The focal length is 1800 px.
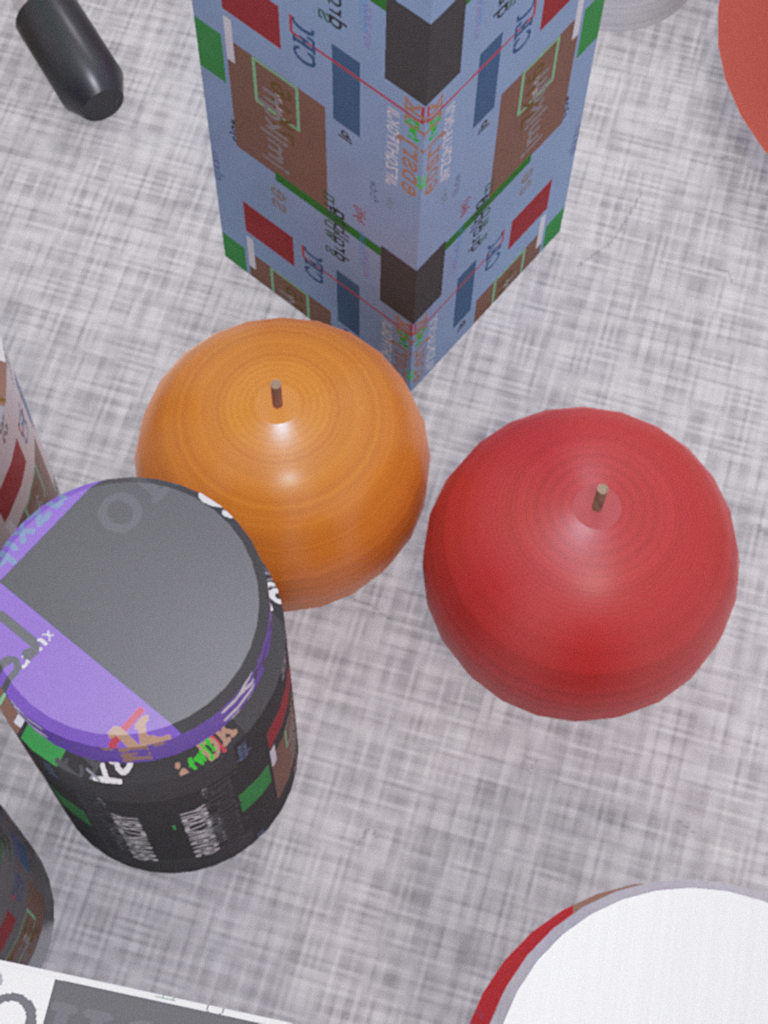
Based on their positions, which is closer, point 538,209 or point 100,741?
point 100,741

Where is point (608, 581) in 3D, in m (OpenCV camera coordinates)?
(0.050, 0.016, 0.402)

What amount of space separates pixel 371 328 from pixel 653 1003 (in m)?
0.226

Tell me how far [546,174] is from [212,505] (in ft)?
0.525

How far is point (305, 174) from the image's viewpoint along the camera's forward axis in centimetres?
43.5

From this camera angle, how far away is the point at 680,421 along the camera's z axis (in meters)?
0.493

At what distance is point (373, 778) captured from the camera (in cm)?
45.3

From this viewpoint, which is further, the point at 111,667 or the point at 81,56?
the point at 81,56

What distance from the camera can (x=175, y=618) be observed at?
35.0 cm

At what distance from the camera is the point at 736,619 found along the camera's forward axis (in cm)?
47.0

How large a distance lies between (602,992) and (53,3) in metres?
0.342

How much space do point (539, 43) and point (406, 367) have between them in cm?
10.6

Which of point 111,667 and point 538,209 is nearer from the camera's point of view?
point 111,667

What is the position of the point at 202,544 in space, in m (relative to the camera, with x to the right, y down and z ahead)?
(-0.036, 0.006, 0.356)

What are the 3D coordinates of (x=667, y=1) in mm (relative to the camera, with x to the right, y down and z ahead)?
(85, -152, 537)

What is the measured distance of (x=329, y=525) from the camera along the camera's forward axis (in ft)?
1.373

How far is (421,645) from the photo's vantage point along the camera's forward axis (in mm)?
467

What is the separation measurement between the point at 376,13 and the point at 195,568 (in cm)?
11.6

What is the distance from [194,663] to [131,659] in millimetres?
12

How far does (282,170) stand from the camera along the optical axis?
442 mm

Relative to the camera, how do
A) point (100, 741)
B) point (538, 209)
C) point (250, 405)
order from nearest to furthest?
1. point (100, 741)
2. point (250, 405)
3. point (538, 209)

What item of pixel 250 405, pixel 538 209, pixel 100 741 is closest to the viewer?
pixel 100 741

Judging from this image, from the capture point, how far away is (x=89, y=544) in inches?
13.99
